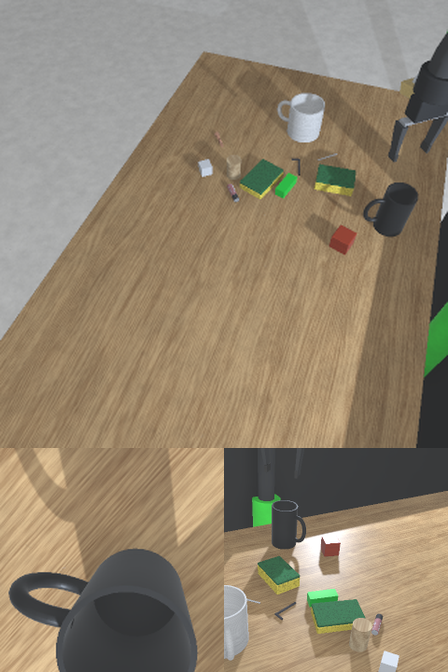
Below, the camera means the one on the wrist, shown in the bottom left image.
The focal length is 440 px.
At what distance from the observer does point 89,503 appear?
302 millimetres

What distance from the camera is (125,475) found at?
11.66 inches

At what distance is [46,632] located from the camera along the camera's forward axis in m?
0.321

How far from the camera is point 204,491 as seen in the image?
0.293m
